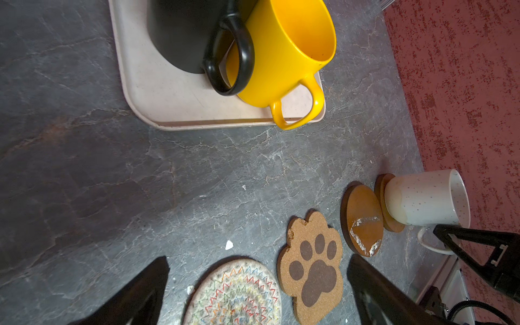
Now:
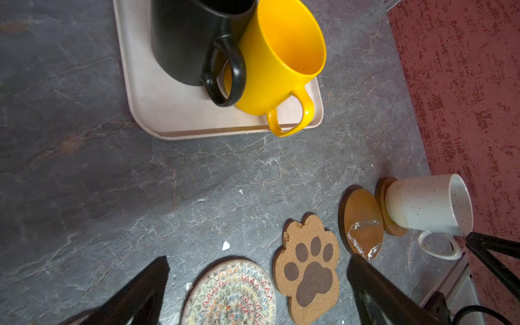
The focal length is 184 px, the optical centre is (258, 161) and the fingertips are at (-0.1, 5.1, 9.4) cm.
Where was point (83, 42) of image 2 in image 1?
[69, 18]
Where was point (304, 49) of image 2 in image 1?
[312, 37]
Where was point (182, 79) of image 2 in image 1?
[181, 66]
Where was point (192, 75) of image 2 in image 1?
[192, 61]
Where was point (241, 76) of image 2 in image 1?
[249, 61]
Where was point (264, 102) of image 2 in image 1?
[269, 92]
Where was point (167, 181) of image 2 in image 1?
[166, 176]
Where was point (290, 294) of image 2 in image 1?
[295, 294]
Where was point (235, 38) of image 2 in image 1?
[243, 18]
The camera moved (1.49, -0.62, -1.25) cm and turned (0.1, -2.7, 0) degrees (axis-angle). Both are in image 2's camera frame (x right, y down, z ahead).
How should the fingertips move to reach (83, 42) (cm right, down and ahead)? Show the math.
In image 1: (69, 18)
Lens distortion: small
Without the rotation = (69, 18) rotated by (-0.1, 2.7, 0) degrees = (86, 25)
Shift in y = 25 - 42 = -17 px
Pixels from centre = 25 - 161 = -136 px
Depth = (focal length * move down - pixels from centre * move ahead) / shift = (184 * (-0.62) - (-136) * (-1.25)) / (-17) = (-114.08 - 170) / (-17) = -284.08 / (-17) = 16.7 cm
Right of the camera ~ -15.9 cm
Down from the camera ~ -10.1 cm
From the fingertips = (right, down, depth) - fingertips = (-15.9, -10.1, 16.7) - (-0.1, 5.1, 9.4) = (-15.8, -15.2, 7.3) cm
Is that point where the fingertips would close? no
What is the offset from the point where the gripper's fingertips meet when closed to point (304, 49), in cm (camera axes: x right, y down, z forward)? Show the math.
In image 1: (312, 37)
Lens distortion: small
Without the rotation = (312, 37) rotated by (-0.1, 2.7, 0) degrees = (321, 36)
Shift in x = 321 - 304 = 17 px
Pixels from centre = 321 - 258 = 63 px
Depth = (focal length * move right - pixels from centre * move ahead) / shift = (184 * 1.49 - 63 * (-1.25)) / 17 = (274.16 - (-78.75)) / 17 = 352.91 / 17 = 20.8 cm
Right of the camera ~ 5.3 cm
Down from the camera ~ -11.8 cm
From the fingertips = (right, down, depth) - fingertips = (5.3, -11.8, 20.8) - (-0.1, 5.1, 9.4) = (5.4, -16.9, 11.4) cm
Is that point where the fingertips would close? no
